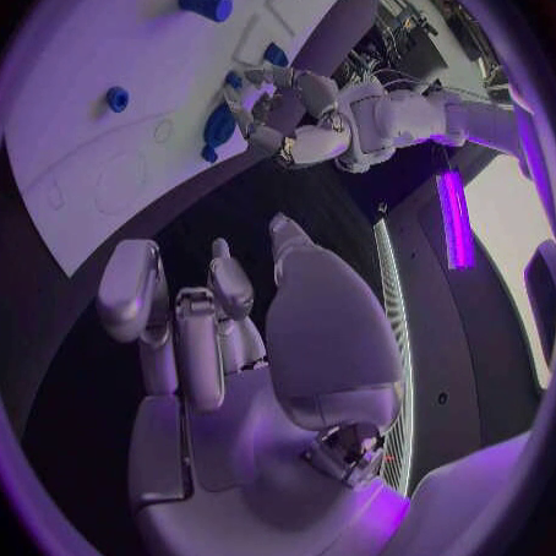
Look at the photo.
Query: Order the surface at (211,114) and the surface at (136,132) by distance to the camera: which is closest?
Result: the surface at (136,132)
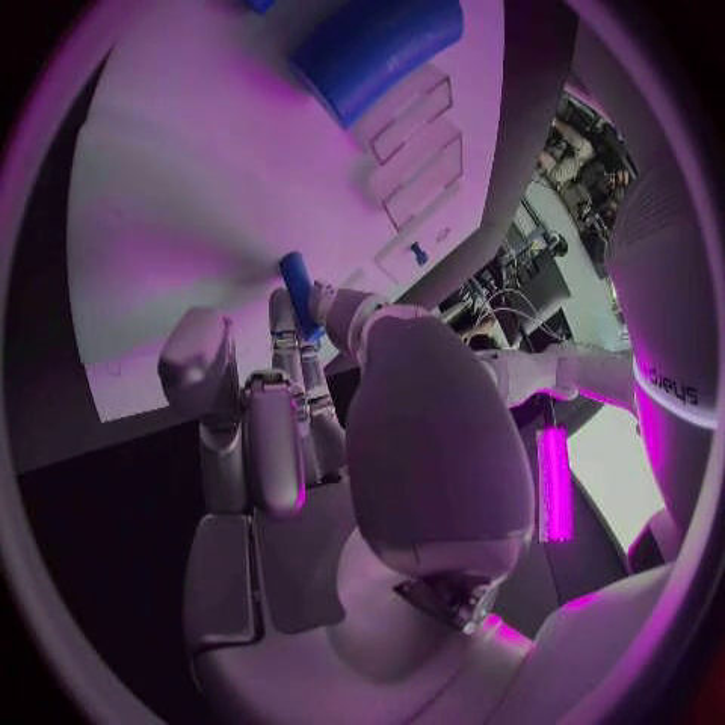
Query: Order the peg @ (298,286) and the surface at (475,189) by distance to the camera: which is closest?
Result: the peg @ (298,286)
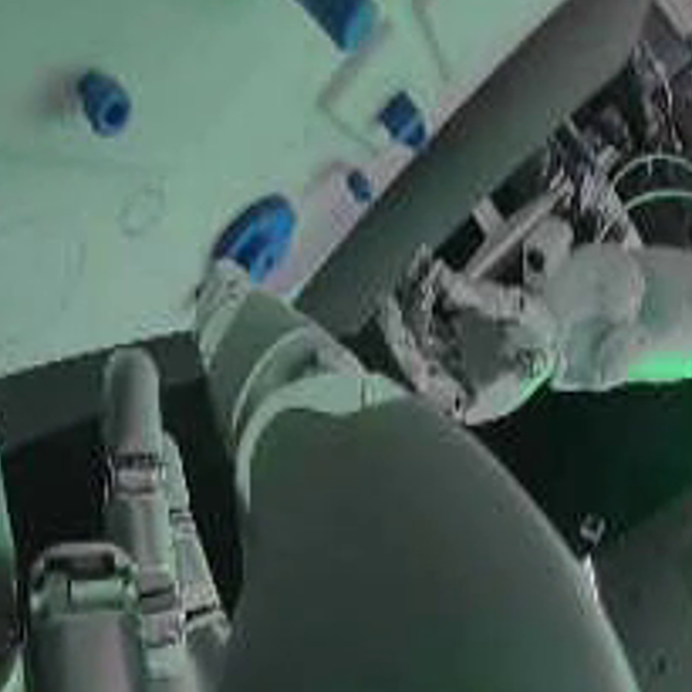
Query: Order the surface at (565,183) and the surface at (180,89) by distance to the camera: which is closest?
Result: the surface at (180,89)
